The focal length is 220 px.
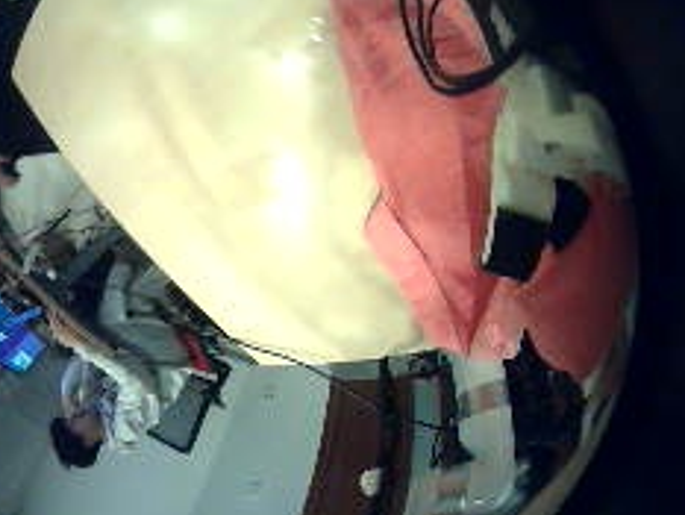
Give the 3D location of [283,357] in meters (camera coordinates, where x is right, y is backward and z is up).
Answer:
(-0.097, -0.375, -0.185)

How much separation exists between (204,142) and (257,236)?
114 millimetres

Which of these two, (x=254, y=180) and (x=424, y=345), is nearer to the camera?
(x=254, y=180)

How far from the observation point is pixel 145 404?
1.773 ft

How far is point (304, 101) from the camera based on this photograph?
0.154 m

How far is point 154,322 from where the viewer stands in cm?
73.0

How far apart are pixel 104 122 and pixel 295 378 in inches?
78.18

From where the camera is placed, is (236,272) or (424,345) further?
(424,345)

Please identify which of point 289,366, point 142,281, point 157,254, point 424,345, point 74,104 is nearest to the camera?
point 74,104

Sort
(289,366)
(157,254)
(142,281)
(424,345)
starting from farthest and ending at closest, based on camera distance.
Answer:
(289,366), (142,281), (424,345), (157,254)

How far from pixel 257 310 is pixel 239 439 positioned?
1.805m

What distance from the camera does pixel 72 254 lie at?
1.009 metres

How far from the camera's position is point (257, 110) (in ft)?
0.502

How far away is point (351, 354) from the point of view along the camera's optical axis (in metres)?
0.382

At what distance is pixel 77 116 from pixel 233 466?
209.6cm

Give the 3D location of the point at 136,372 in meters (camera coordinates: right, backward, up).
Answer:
(-0.779, -0.545, -0.490)

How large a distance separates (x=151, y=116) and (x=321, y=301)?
296mm

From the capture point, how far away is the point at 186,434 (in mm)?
893

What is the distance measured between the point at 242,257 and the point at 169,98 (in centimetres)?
19.3

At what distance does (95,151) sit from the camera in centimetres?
13.3

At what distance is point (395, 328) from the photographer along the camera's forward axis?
0.332 metres

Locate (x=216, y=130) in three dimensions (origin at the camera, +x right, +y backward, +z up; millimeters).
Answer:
(-101, -157, 117)

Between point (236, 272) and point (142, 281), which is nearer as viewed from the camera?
point (236, 272)
